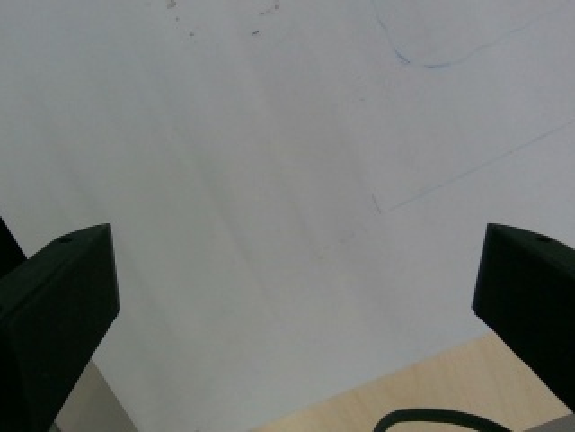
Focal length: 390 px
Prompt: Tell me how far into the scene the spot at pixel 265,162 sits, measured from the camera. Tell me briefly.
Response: The camera is 304 millimeters from the spot at pixel 265,162.

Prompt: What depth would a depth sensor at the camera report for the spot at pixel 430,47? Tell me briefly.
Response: 294 millimeters from the camera.

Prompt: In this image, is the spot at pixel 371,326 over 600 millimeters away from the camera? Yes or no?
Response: no

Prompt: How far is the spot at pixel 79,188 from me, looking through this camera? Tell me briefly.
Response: 298 millimeters or so.

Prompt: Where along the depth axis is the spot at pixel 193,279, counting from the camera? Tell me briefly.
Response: Somewhere near 319 millimeters.

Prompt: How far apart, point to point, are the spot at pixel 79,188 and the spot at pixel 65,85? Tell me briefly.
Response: Estimated: 78 millimeters.

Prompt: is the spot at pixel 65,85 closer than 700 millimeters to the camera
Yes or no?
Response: yes

